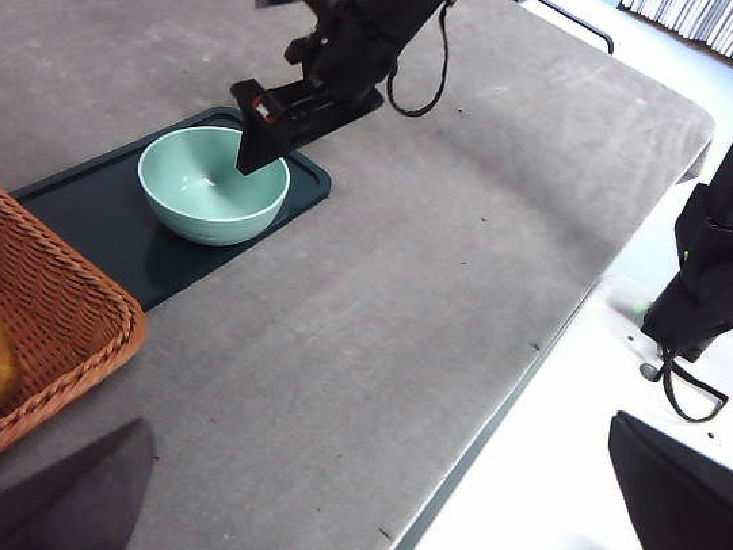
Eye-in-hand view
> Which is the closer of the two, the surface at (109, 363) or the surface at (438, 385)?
The surface at (109, 363).
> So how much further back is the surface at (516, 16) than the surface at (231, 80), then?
28.2 cm.
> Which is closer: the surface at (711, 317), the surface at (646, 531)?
The surface at (646, 531).
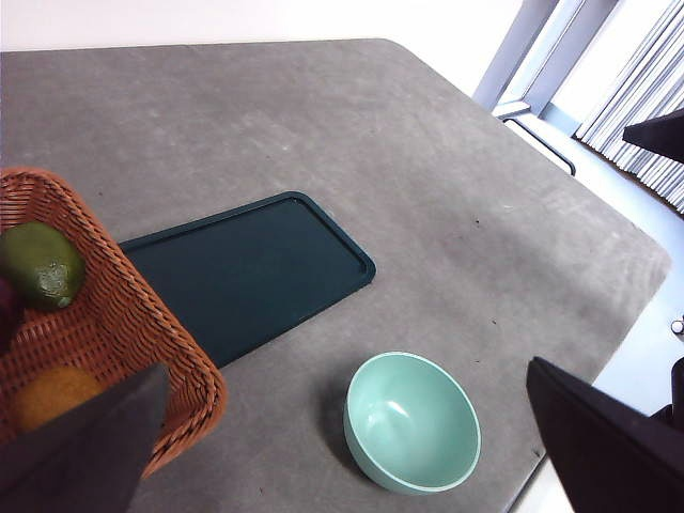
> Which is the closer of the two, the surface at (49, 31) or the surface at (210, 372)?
The surface at (210, 372).
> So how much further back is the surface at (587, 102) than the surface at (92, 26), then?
249.0 cm.
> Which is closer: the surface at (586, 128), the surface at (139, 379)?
The surface at (139, 379).
